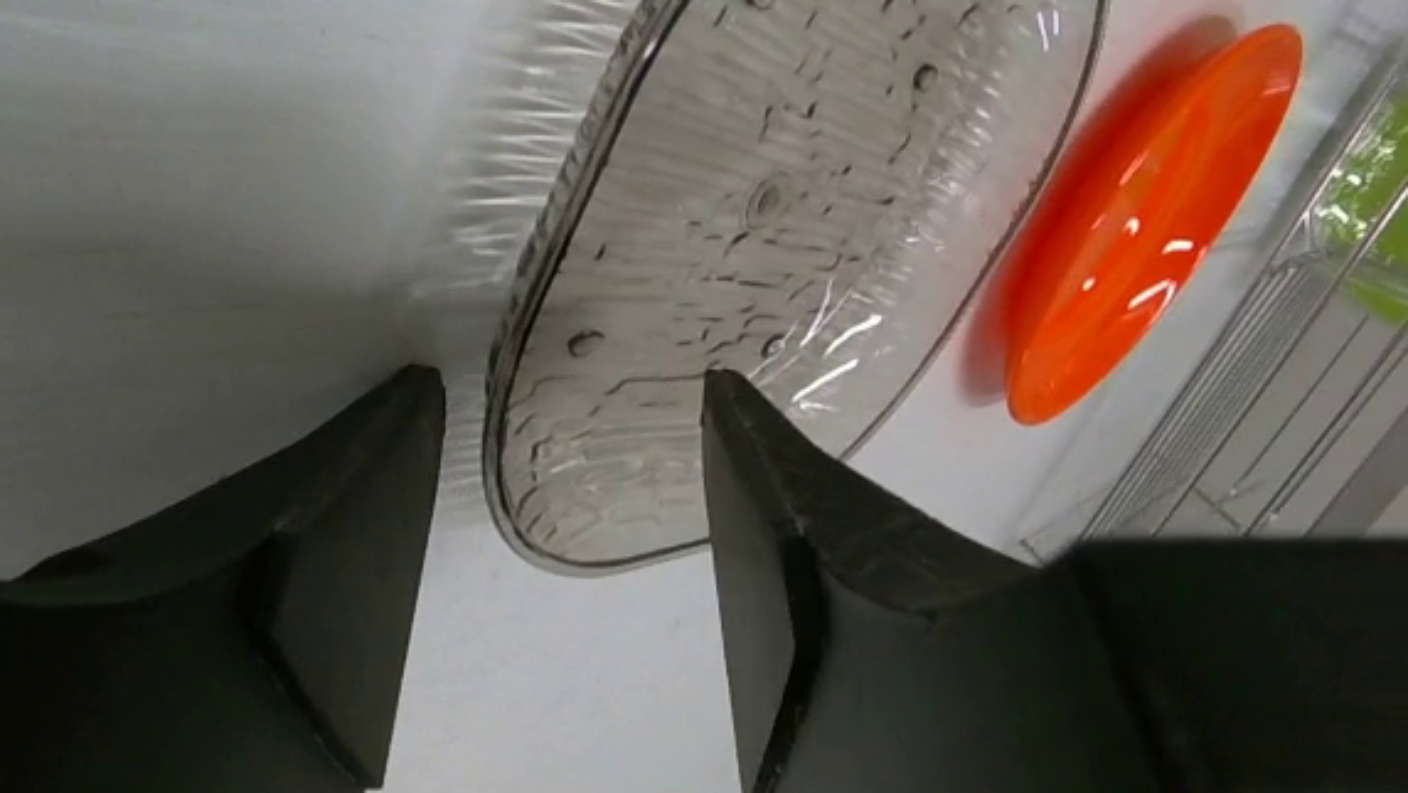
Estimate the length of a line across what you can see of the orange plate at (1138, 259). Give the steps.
Physical size ≈ 12.9 cm
Edge pixels: (1004, 395), (1258, 28)
Size in the image = √((1258 - 1004)² + (395 - 28)²) = 446 px
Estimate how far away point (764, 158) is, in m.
0.16
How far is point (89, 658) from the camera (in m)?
0.05
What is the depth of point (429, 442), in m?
0.14
